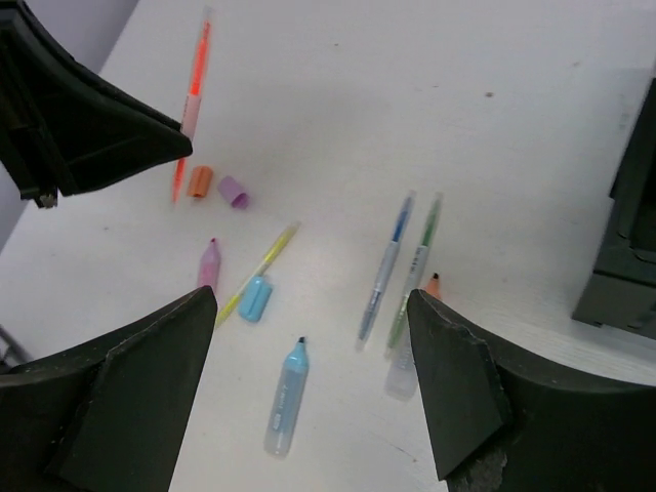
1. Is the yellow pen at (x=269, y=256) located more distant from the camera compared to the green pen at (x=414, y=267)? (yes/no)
Yes.
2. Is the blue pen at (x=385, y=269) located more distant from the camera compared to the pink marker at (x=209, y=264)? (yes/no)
No.
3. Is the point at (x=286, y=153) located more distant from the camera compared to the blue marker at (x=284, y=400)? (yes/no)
Yes.
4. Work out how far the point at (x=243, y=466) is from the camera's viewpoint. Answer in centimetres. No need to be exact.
I'd estimate 37 cm.
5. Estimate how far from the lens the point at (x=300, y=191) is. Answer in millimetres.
Maybe 444 mm.
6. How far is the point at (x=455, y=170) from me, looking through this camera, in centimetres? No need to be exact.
I'd say 37 cm.
